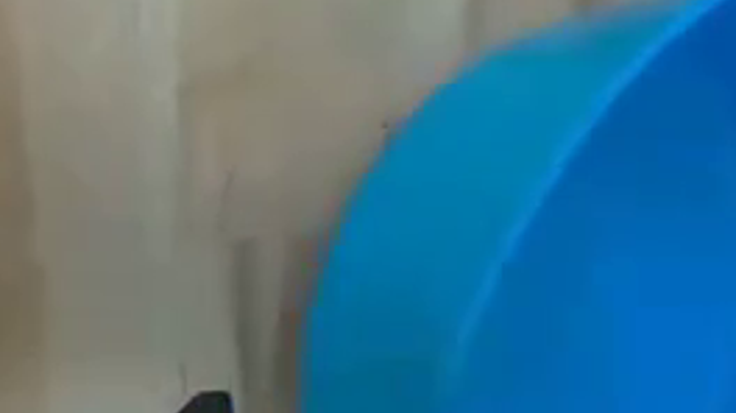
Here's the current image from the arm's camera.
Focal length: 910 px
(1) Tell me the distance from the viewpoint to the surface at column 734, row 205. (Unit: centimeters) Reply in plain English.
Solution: From the look of it, the surface at column 734, row 205 is 15.7 centimetres from the camera.
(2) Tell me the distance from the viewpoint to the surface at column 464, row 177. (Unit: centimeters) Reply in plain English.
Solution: From the look of it, the surface at column 464, row 177 is 10.2 centimetres from the camera.
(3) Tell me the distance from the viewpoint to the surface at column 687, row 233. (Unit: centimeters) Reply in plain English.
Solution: From the look of it, the surface at column 687, row 233 is 15.4 centimetres from the camera.
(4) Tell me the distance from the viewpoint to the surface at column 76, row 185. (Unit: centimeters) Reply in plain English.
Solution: From the look of it, the surface at column 76, row 185 is 10.6 centimetres from the camera.
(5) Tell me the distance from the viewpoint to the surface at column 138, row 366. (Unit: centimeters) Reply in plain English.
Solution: From the look of it, the surface at column 138, row 366 is 11.6 centimetres from the camera.
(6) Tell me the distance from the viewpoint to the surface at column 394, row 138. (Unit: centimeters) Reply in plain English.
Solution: From the look of it, the surface at column 394, row 138 is 12.8 centimetres from the camera.
